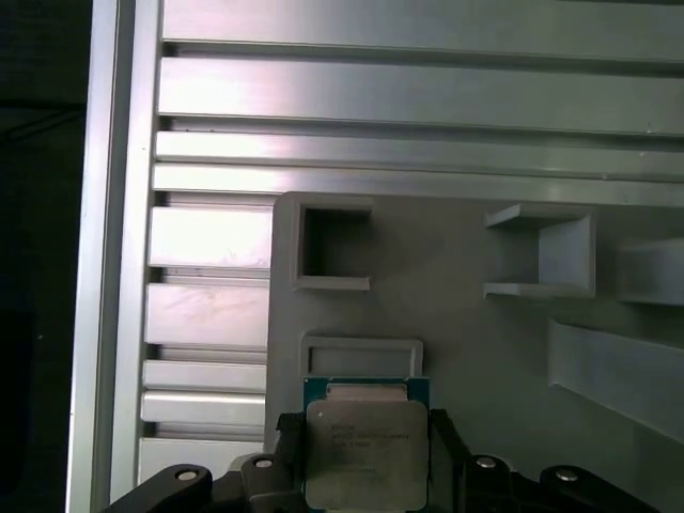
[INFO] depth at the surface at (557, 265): 196 mm.
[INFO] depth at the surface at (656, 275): 191 mm.
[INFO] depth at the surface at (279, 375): 210 mm.
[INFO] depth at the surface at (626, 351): 158 mm.
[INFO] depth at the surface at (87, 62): 1085 mm.
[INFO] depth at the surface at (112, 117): 222 mm.
